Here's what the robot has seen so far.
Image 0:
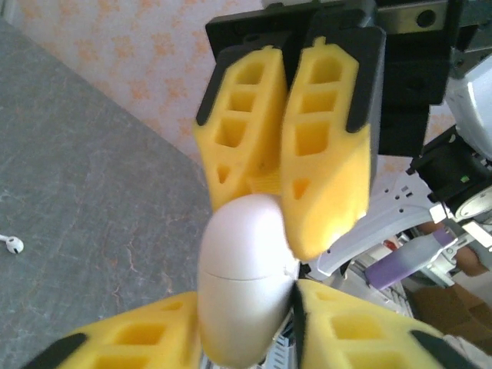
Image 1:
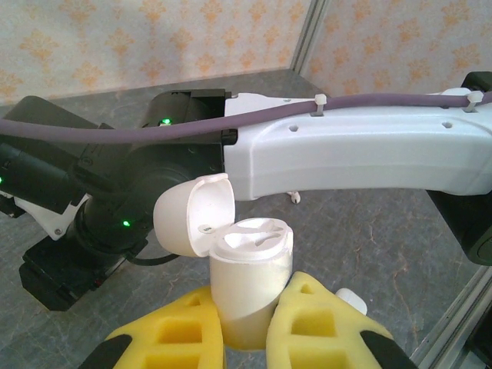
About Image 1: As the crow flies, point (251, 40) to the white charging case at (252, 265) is 85.4 cm.
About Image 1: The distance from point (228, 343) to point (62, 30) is 65.1 cm.
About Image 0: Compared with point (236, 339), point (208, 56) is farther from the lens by 57.2 cm.
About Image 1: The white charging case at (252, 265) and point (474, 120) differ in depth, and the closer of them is the white charging case at (252, 265).
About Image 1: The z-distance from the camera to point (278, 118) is 18.4 cm.
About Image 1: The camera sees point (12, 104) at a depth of 56.0 cm.
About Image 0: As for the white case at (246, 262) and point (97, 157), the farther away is point (97, 157).
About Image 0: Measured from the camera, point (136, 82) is 70.1 cm away.
